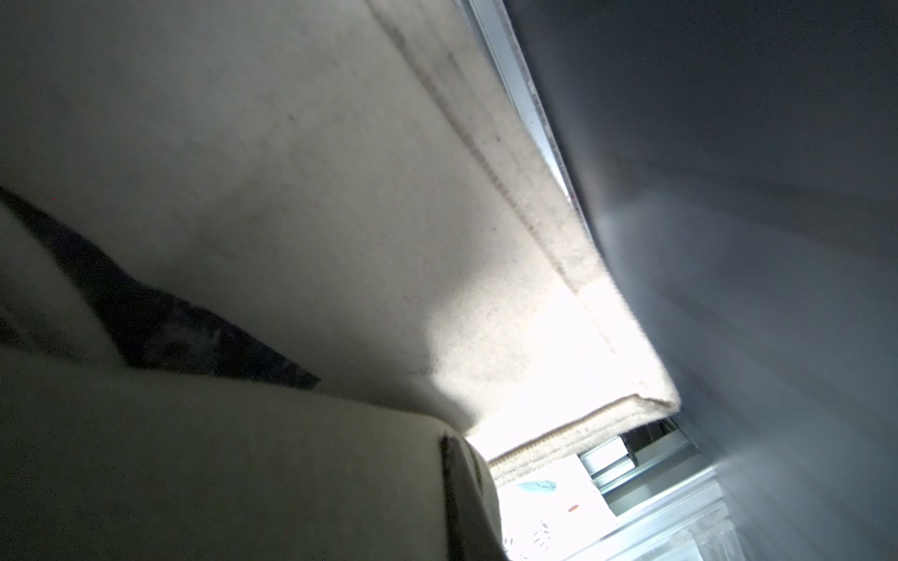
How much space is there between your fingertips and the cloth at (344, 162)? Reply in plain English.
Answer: The straight-line distance between the gripper tips and the cloth at (344, 162) is 81 millimeters.
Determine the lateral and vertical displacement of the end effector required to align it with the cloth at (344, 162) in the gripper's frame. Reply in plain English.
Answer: Aligning the claw with the cloth at (344, 162) in the end effector's frame takes 20 millimeters left and 78 millimeters up.
